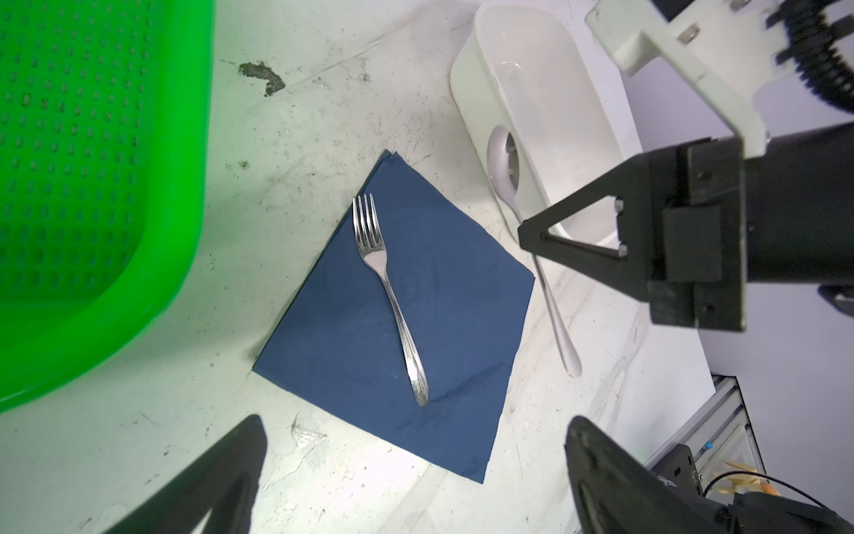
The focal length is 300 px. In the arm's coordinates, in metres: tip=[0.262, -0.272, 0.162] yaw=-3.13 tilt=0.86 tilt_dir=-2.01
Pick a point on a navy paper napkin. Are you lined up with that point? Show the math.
Navy paper napkin: pixel (333, 353)
Spot straight below the gripper: (326, 392)
Gap right in the picture: about 0.002 m
Gap up in the picture: about 0.026 m
Picture right, in the arm's axes = (cos(yaw), sin(yaw)) = (cos(-3.13), sin(-3.13)) = (-1.000, -0.012)
Picture up, in the arm's axes = (-sin(yaw), cos(yaw)) = (0.012, -1.000)
Move = gap right * picture right + gap up * picture up = 0.002 * (-1.000, -0.012) + 0.026 * (0.012, -1.000) = (-0.002, -0.026) m
New position = tip + move = (0.262, -0.272) + (-0.002, -0.026) = (0.260, -0.298) m
Distance to move = sqrt((-0.002)^2 + (-0.026)^2) = 0.026 m
Lined up (within 0.02 m)? 0.026 >= 0.02, so no
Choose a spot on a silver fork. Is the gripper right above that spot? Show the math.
Silver fork: pixel (366, 225)
Spot straight below the gripper: (326, 392)
Gap right in the picture: about 0.020 m
Gap up in the picture: about 0.121 m
Picture right, in the arm's axes = (cos(yaw), sin(yaw)) = (cos(-3.13), sin(-3.13)) = (-1.000, -0.012)
Picture up, in the arm's axes = (-sin(yaw), cos(yaw)) = (0.012, -1.000)
Move = gap right * picture right + gap up * picture up = 0.020 * (-1.000, -0.012) + 0.121 * (0.012, -1.000) = (-0.019, -0.121) m
New position = tip + move = (0.262, -0.272) + (-0.019, -0.121) = (0.243, -0.393) m
Distance to move = sqrt((-0.019)^2 + (-0.121)^2) = 0.122 m
Lined up (within 0.02 m)? 0.122 >= 0.02, so no
